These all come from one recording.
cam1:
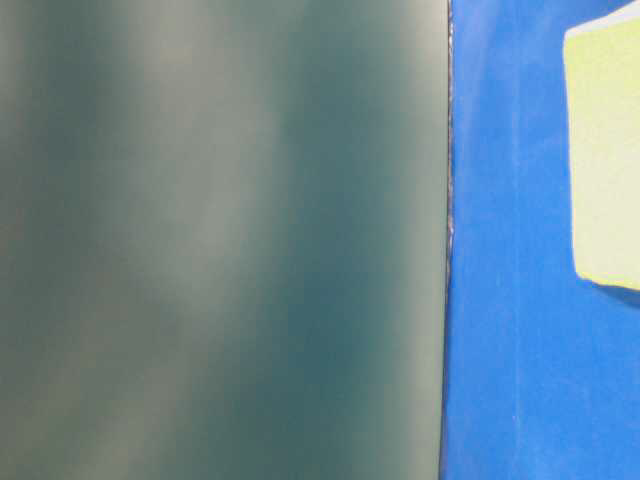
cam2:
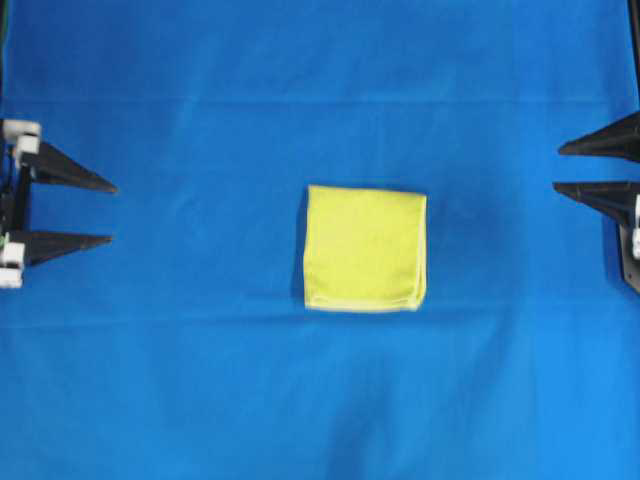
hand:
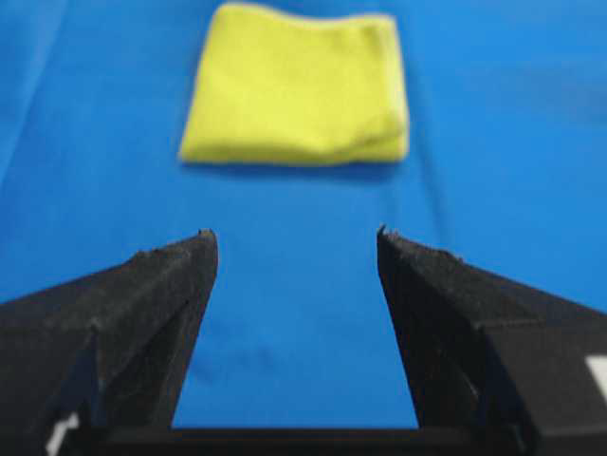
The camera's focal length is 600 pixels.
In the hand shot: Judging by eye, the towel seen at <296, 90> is 413 mm from the camera.
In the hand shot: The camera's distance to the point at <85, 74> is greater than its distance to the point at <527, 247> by 101 mm.
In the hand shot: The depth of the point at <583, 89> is 420 mm.
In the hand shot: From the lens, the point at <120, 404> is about 125 mm away.
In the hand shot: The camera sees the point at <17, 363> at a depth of 90 mm.
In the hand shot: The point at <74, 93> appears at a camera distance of 448 mm.
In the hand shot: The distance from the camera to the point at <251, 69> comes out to 425 mm.
